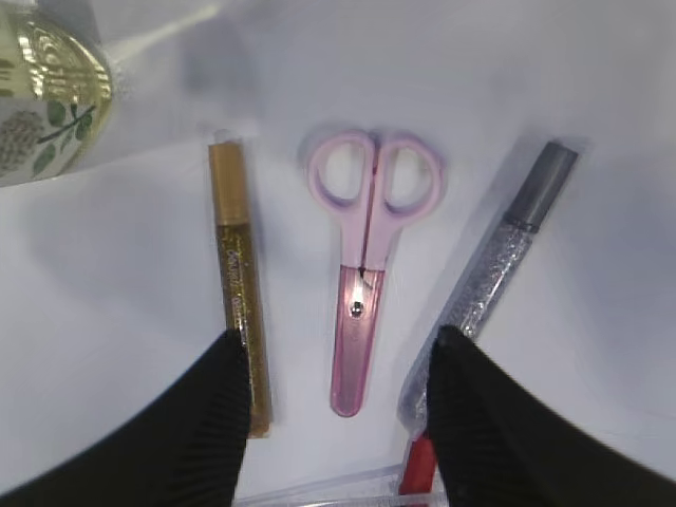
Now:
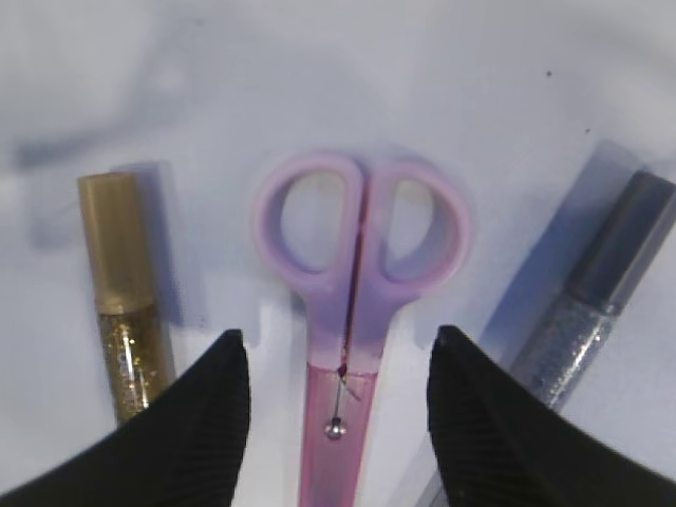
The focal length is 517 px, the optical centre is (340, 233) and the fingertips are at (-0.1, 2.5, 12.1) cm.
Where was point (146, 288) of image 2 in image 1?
[244, 213]
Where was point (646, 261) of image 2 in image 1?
[553, 197]
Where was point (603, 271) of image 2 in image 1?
[525, 204]
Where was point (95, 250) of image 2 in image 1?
[216, 187]
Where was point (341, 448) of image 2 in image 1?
[360, 322]
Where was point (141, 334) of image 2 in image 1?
[240, 239]
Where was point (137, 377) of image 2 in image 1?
[238, 265]
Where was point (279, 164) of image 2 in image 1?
[324, 137]
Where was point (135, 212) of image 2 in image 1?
[239, 167]
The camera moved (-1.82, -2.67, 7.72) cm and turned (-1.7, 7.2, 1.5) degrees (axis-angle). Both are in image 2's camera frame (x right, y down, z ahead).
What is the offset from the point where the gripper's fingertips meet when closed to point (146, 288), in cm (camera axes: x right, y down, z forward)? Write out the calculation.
Match in image 1: (244, 213)
Lens distortion: small
Without the rotation = (244, 213) rotated by (1.7, -7.2, -1.5) degrees = (174, 200)
Parallax in y = 200 − 288 = -88 px
Pixels from centre = 200 − 233 = -33 px
Depth = (focal length × move down − pixels from centre × move ahead) / parallax = (517 × (-2.67) − (-33) × 7.72) / (-88) = (-1380.39 − (-254.76)) / (-88) = -1125.63 / (-88) = 12.8 cm
Right of the camera = (x − centre x) × depth / focal length = (146 − 340) × 12.8 / 517 = -4.8 cm
Down from the camera = (y − centre y) × depth / focal length = (288 − 233) × 12.8 / 517 = 1.4 cm
Offset = (right, down, depth) − fingertips = (-4.8, 1.4, 12.8) − (-0.1, 2.5, 12.1) = (-4.7, -1.1, 0.7) cm
Between the fingers? maybe
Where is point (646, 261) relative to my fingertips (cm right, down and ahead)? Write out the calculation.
Match in image 1: (553, 197)
Lens distortion: small
Without the rotation = (553, 197) rotated by (1.7, -7.2, -1.5) degrees = (480, 179)
Parallax in x = 480 − 646 = -166 px
Pixels from centre = 480 − 340 = 140 px
Depth = (focal length × move right − pixels from centre × move ahead) / parallax = (517 × (-1.82) − 140 × 7.72) / (-166) = (-940.94 − 1080.8) / (-166) = -2021.74 / (-166) = 12.2 cm
Right of the camera = (x − centre x) × depth / focal length = (646 − 340) × 12.2 / 517 = 7.2 cm
Down from the camera = (y − centre y) × depth / focal length = (261 − 233) × 12.2 / 517 = 0.7 cm
Offset = (right, down, depth) − fingertips = (7.2, 0.7, 12.2) − (-0.1, 2.5, 12.1) = (7.3, -1.8, 0.1) cm
Between the fingers? no
